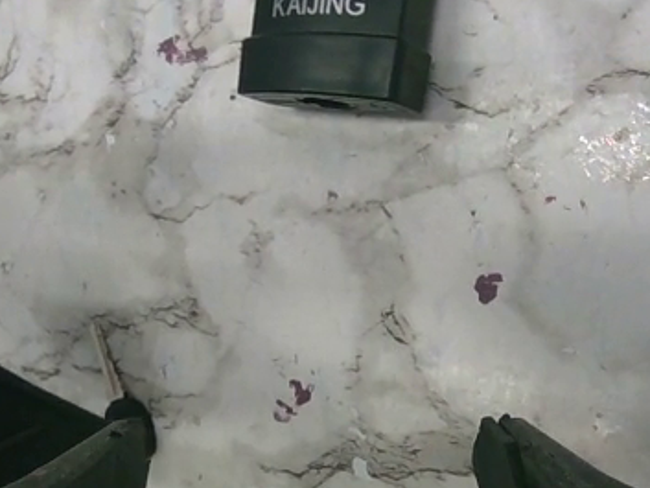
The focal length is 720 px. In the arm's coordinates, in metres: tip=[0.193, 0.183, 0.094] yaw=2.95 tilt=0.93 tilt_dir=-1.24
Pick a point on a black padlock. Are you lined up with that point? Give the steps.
Black padlock: pixel (337, 41)
Going straight down, the gripper lands at: (481, 383)
Offset right in the image ≈ -0.027 m
Offset up in the image ≈ 0.096 m
Image right, in the arm's axes = (cos(yaw), sin(yaw)) = (cos(2.95), sin(2.95)) = (-0.982, 0.190)
Image up, in the arm's axes = (-sin(yaw), cos(yaw)) = (-0.190, -0.982)
Move = offset right × image right + offset up × image up = -0.027 × (-0.982, 0.190) + 0.096 × (-0.190, -0.982) = (0.008, -0.099) m
Target = tip + move = (0.193, 0.183) + (0.008, -0.099) = (0.201, 0.084) m
Distance to move = √(0.008² + (-0.099)²) = 0.099 m
Lined up (within 0.02 m)? 0.099 ≥ 0.02, so no
